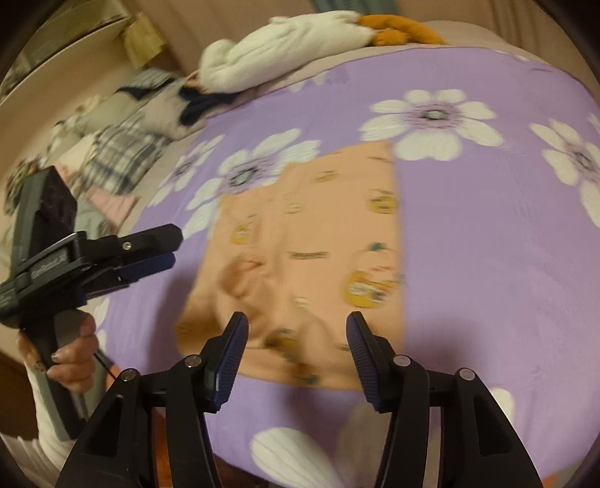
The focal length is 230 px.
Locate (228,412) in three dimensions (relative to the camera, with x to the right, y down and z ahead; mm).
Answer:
(-61, 132, 160)

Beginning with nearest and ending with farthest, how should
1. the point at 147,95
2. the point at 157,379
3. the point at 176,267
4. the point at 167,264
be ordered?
the point at 157,379, the point at 167,264, the point at 176,267, the point at 147,95

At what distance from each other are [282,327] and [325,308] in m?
0.035

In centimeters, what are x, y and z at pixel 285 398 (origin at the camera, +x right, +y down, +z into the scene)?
(-1.1, 10.6, 15.3)

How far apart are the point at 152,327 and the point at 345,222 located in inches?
10.59

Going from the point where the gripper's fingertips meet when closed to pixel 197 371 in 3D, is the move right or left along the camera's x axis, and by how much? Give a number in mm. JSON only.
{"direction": "left", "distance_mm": 38}

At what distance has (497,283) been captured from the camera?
0.131 m

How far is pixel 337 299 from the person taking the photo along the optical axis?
163 millimetres

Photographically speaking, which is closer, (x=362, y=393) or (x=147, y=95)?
(x=362, y=393)

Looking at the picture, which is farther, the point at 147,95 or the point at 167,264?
the point at 147,95

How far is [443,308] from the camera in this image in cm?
14.2

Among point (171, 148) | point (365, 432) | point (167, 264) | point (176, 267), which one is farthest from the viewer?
point (171, 148)

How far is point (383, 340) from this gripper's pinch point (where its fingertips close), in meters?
0.053

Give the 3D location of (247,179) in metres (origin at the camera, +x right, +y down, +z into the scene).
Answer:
(-0.082, -0.124, 0.345)

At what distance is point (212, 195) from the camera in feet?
1.190

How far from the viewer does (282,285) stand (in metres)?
0.183

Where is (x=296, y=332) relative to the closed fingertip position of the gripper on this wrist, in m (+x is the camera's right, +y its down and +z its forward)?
(-0.003, 0.017, 0.033)

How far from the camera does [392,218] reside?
0.595 ft

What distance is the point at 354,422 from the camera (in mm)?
126

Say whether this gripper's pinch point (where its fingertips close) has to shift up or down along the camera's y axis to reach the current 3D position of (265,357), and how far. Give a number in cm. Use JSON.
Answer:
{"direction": "down", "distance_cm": 4.1}

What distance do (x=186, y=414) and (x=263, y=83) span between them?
0.758 m

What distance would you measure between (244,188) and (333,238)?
20.6 centimetres

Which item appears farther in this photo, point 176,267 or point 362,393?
point 176,267

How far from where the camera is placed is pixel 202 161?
482mm

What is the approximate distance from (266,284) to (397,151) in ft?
0.745

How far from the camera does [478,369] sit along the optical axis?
0.108m

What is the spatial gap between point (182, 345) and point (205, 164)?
0.421 m
